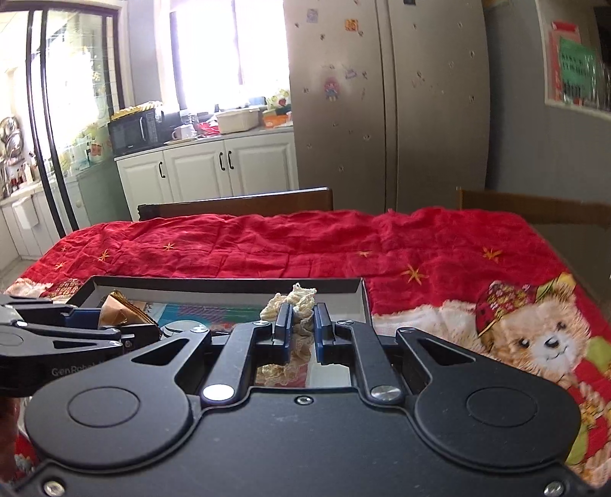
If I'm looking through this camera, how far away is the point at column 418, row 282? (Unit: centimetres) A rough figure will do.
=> 29 cm
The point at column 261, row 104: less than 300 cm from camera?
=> yes
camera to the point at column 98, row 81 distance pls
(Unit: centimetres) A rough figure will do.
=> 151 cm
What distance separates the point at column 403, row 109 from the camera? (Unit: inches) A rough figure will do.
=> 42 in
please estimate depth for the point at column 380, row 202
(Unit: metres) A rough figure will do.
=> 1.26 m
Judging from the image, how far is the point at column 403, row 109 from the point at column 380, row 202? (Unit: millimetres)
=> 434 mm
